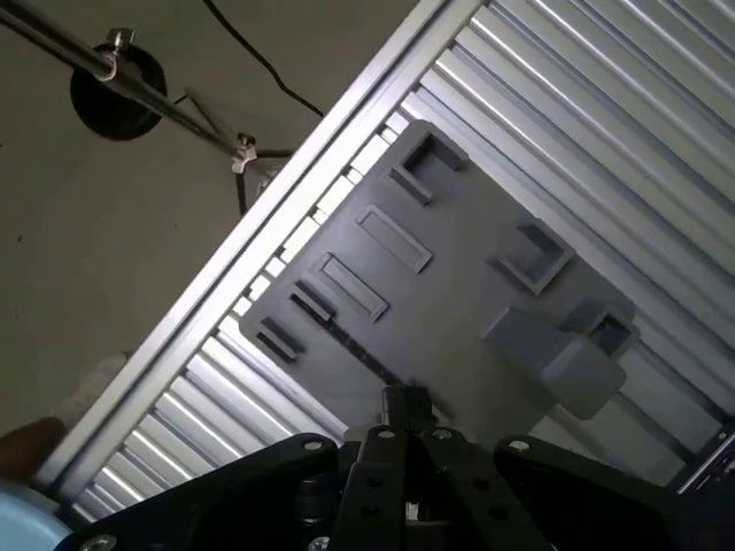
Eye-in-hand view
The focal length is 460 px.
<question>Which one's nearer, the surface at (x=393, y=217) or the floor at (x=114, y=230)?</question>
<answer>The surface at (x=393, y=217)</answer>
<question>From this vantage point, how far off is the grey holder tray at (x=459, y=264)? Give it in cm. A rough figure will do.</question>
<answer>33 centimeters</answer>
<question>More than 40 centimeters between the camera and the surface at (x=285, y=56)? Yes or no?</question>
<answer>Yes</answer>
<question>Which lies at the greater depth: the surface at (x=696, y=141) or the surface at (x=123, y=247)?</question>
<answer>The surface at (x=123, y=247)</answer>
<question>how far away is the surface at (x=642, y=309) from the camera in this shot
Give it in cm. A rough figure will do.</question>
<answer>33 centimeters</answer>
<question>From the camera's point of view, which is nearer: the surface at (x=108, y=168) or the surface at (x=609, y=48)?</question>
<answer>The surface at (x=609, y=48)</answer>
